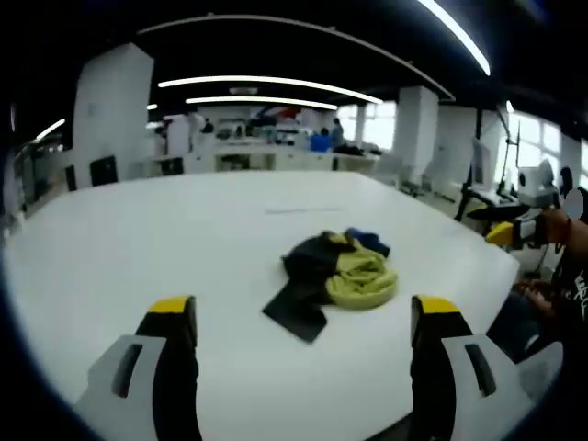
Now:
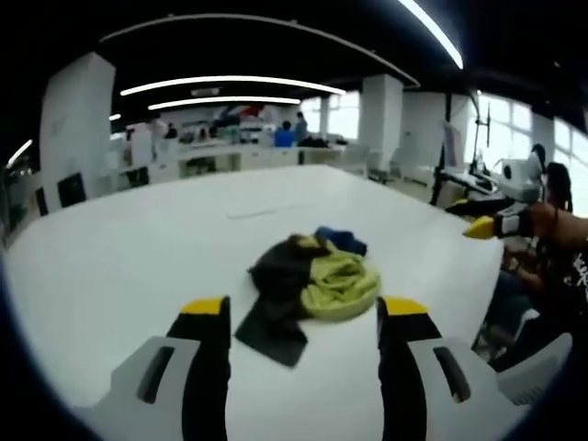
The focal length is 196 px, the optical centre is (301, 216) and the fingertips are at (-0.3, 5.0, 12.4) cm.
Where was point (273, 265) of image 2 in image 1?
[307, 254]
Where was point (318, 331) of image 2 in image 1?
[337, 316]
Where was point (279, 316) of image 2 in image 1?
[306, 298]
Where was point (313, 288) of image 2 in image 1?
[338, 278]
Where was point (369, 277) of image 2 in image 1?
[388, 276]
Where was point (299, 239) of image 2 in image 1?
[331, 235]
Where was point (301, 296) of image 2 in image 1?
[326, 284]
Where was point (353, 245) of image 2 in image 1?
[377, 246]
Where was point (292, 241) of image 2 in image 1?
[324, 236]
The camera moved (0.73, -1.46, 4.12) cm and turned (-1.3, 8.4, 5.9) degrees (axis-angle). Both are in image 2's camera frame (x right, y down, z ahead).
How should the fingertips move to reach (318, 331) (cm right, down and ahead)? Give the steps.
Match in image 1: (337, 316)
Lens distortion: too large to triangulate
Depth by eye ≈ 22.0 cm
Right of the camera ≈ 2.2 cm
Down from the camera ≈ 14.8 cm
From the fingertips = (right, down, depth) − fingertips = (2.2, 14.8, 22.0) − (-0.3, 5.0, 12.4) = (2.5, 9.8, 9.6) cm
If I closed now, would that point be between the fingertips? no
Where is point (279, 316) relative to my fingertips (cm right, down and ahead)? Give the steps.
Match in image 1: (306, 298)
Lens distortion: too large to triangulate
Depth by eye ≈ 22.2 cm
Right of the camera ≈ -2.7 cm
Down from the camera ≈ 12.6 cm
From the fingertips = (right, down, depth) − fingertips = (-2.7, 12.6, 22.2) − (-0.3, 5.0, 12.4) = (-2.4, 7.6, 9.8) cm
If I closed now, would that point be between the fingertips? no
